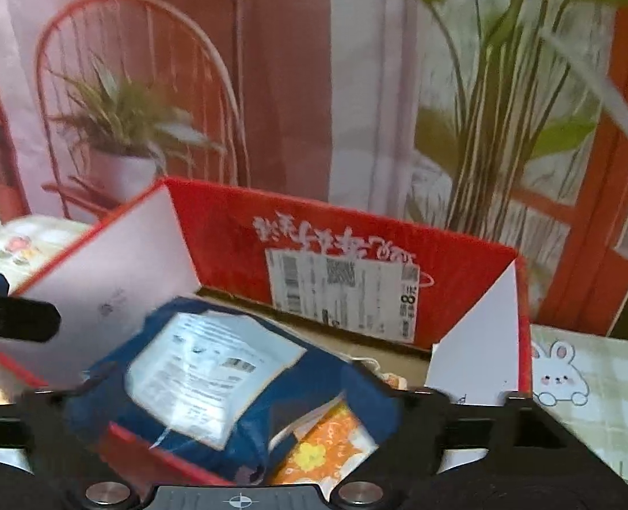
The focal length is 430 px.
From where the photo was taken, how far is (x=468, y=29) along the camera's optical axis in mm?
340

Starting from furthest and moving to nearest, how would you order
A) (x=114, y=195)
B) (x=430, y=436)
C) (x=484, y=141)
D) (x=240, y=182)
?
(x=114, y=195)
(x=240, y=182)
(x=484, y=141)
(x=430, y=436)

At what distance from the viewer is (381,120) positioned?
16.84 inches

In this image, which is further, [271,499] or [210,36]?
[210,36]

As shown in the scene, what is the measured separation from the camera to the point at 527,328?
22.4 cm

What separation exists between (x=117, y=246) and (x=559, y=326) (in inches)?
18.73

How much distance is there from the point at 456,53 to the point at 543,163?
134 mm

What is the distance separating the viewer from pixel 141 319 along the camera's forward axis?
0.336 meters

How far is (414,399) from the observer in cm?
9.2

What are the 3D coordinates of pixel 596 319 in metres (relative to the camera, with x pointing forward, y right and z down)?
(0.426, 0.340, 0.071)

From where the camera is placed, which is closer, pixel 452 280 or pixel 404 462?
pixel 404 462

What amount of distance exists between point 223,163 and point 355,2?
266 millimetres

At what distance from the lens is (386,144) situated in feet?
1.447

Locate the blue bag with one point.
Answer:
[221,370]

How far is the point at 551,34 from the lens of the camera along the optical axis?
0.308m

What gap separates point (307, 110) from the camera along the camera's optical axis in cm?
45.3

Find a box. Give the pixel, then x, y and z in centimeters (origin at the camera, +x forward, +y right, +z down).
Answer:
[476, 334], at (28.4, 11.6, 5.4)

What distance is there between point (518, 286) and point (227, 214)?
235 mm

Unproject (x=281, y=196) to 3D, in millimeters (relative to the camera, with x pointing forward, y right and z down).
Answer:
(330, -25, -45)
